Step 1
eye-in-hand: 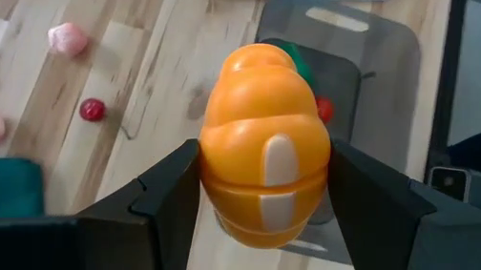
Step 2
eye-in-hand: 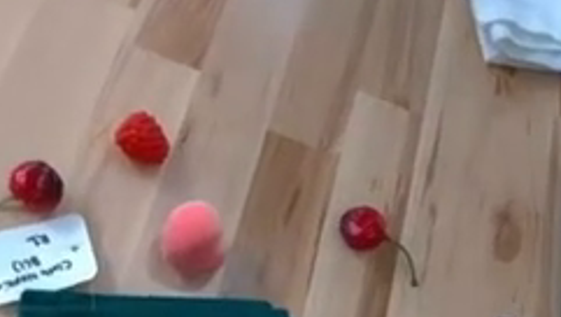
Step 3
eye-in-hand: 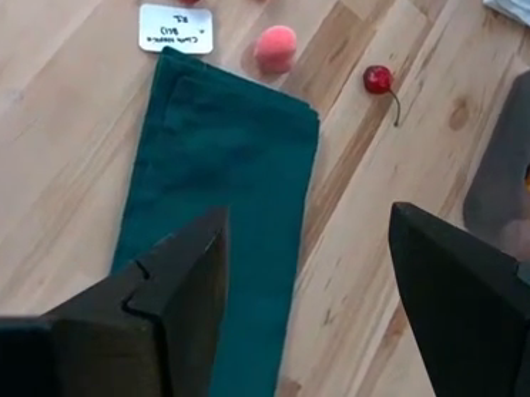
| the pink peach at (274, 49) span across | 3.1 cm |
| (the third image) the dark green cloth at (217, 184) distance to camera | 31.5 cm |
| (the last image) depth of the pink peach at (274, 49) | 32.7 cm |
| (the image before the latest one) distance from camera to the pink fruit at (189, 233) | 34.8 cm |
